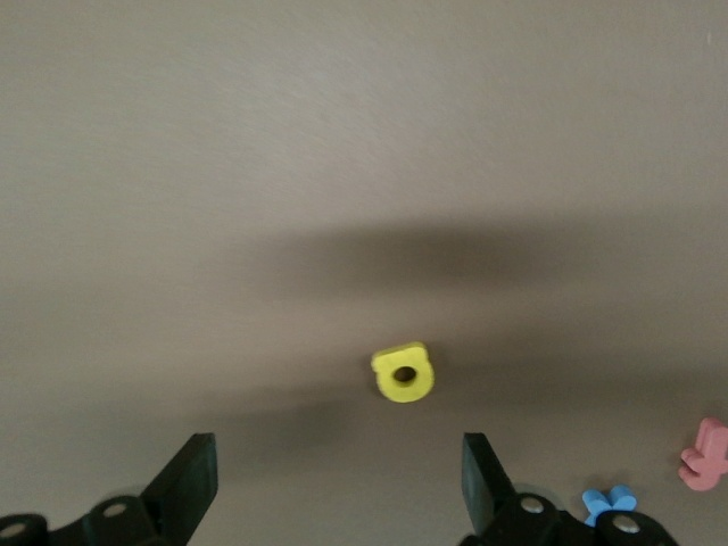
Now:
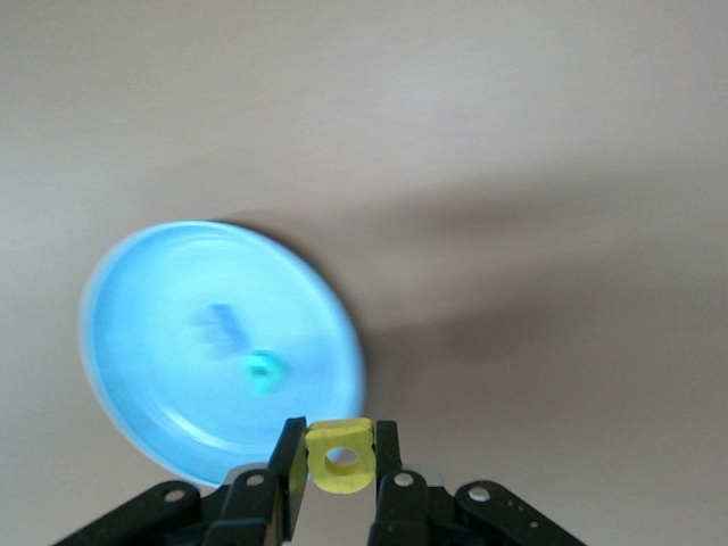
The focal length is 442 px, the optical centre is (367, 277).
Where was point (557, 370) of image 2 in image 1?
[61, 340]
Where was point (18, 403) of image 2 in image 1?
out of view
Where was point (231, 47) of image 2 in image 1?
out of view
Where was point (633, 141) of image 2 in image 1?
[102, 32]
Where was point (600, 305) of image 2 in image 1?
[97, 253]
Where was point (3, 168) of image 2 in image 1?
out of view
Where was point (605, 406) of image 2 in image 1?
[125, 391]
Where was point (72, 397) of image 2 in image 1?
out of view
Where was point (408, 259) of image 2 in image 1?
out of view
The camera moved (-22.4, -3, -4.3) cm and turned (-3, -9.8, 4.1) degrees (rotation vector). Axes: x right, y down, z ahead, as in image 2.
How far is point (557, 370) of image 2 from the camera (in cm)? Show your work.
Same point in image 1: (61, 340)
Lens distortion: small
With the camera's turn undone = (61, 340) rotated by (3, 9.8, -4.1) degrees = (167, 329)
Disparity in x = 167 - 557 = -390 px
Pixels from centre = 167 - 367 = -200 px
Depth = (focal length · move right - pixels from centre · move ahead) / disparity = (442 · (-22.4) - (-200) · (-4.3)) / (-390) = (-9900.8 - 860) / (-390) = -10760.8 / (-390) = 27.6 cm
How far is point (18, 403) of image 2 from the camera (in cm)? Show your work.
Same point in image 1: out of view, so can't triangulate
Estimated depth ≈ 36.5 cm
